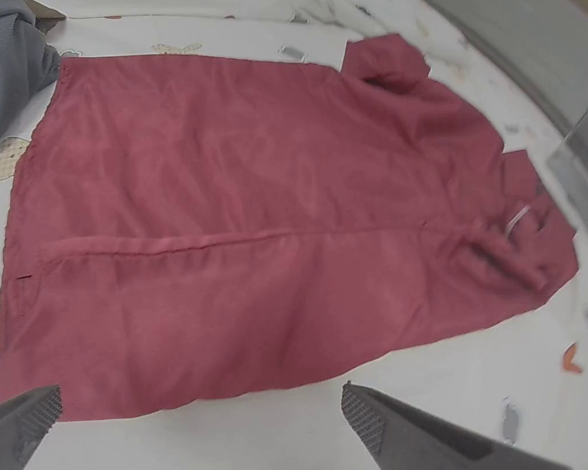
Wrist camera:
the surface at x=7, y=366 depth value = 11 cm
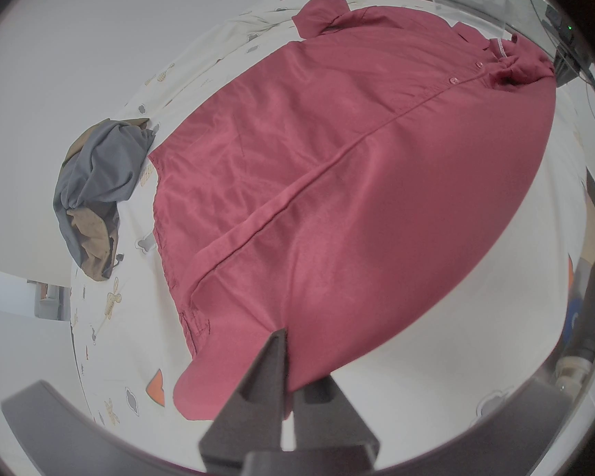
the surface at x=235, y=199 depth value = 15 cm
